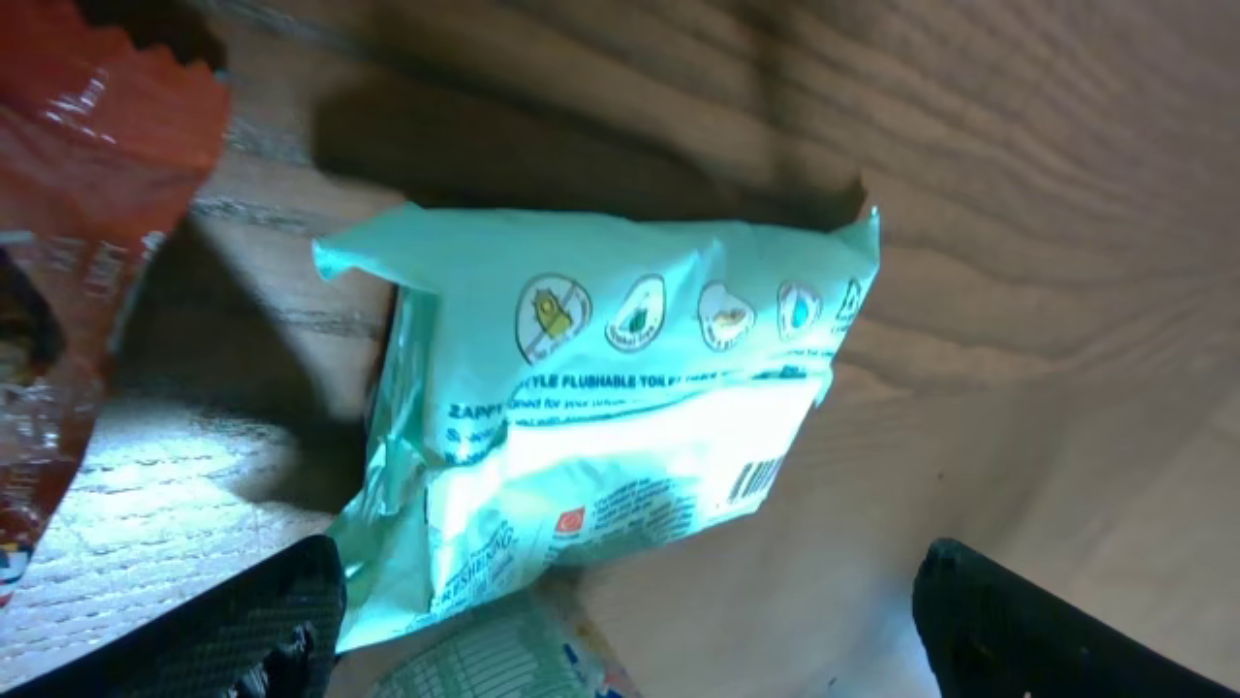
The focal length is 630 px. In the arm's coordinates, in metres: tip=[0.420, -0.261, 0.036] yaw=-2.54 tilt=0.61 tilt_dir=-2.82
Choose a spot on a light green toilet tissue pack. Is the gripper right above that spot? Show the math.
Light green toilet tissue pack: pixel (591, 330)
Spot straight below the gripper: (554, 487)
Offset right in the picture ≈ 0.008 m
Offset up in the picture ≈ 0.030 m
Picture right, in the arm's axes = (cos(yaw), sin(yaw)) = (cos(-2.54), sin(-2.54)) = (-0.824, -0.566)
Picture up, in the arm's axes = (-sin(yaw), cos(yaw)) = (0.566, -0.824)
Move = offset right · picture right + offset up · picture up = 0.008 · (-0.824, -0.566) + 0.030 · (0.566, -0.824) = (0.010, -0.029) m
Goal = tip + move = (0.420, -0.261) + (0.010, -0.029) = (0.430, -0.290) m
Distance to move = √(0.010² + (-0.029)²) = 0.031 m
Lined up (within 0.02 m)? 0.031 ≥ 0.02, so no
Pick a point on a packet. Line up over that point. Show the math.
Packet: pixel (136, 107)
Spot straight below the gripper: (554, 487)
Offset right in the picture ≈ -0.038 m
Offset up in the picture ≈ 0.065 m
Picture right, in the arm's axes = (cos(yaw), sin(yaw)) = (cos(-2.54), sin(-2.54)) = (-0.824, -0.566)
Picture up, in the arm's axes = (-sin(yaw), cos(yaw)) = (0.566, -0.824)
Move = offset right · picture right + offset up · picture up = -0.038 · (-0.824, -0.566) + 0.065 · (0.566, -0.824) = (0.068, -0.032) m
Goal = tip + move = (0.420, -0.261) + (0.068, -0.032) = (0.488, -0.293) m
Distance to move = √(0.068² + (-0.032)²) = 0.075 m
Already lined up (within 0.02 m)? 0.075 ≥ 0.02, so no
